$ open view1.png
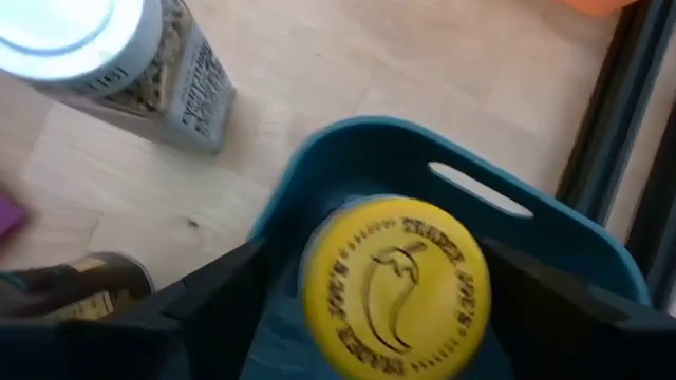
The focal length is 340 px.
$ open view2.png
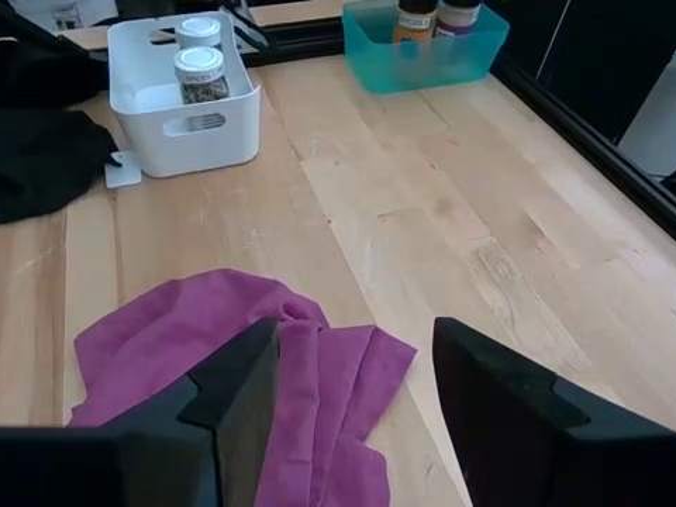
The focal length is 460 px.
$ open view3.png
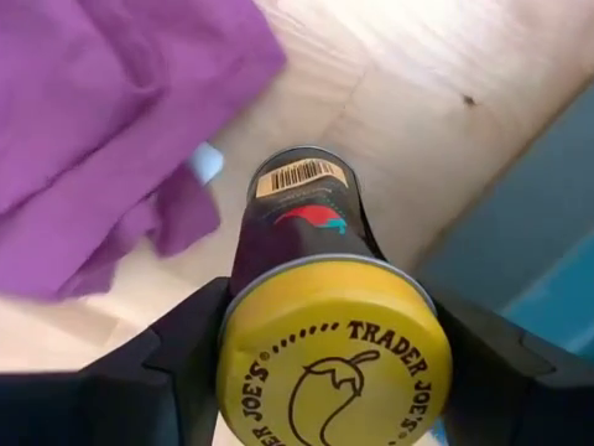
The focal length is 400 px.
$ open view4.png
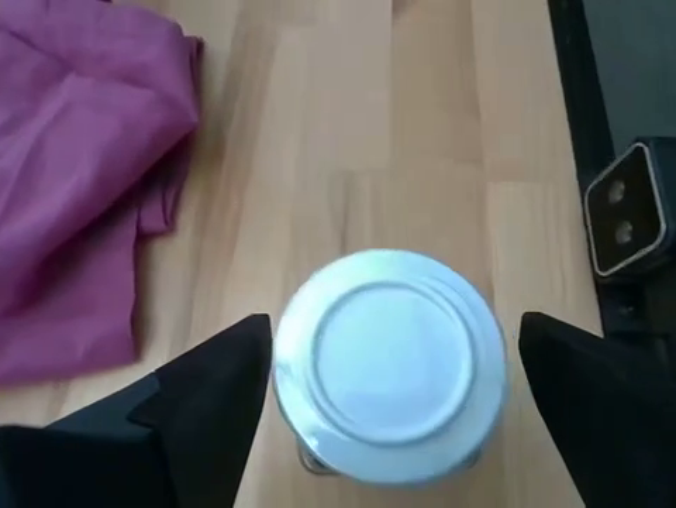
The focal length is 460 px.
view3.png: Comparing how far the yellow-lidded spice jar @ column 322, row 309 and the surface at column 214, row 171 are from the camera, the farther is the surface at column 214, row 171.
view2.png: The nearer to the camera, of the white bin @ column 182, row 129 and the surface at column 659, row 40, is the white bin @ column 182, row 129.
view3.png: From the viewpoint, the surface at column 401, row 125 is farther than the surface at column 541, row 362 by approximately 12.0 centimeters.
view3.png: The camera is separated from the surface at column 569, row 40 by 16.7 centimeters.
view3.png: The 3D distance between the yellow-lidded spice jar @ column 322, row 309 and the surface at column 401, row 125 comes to 13.5 centimeters.
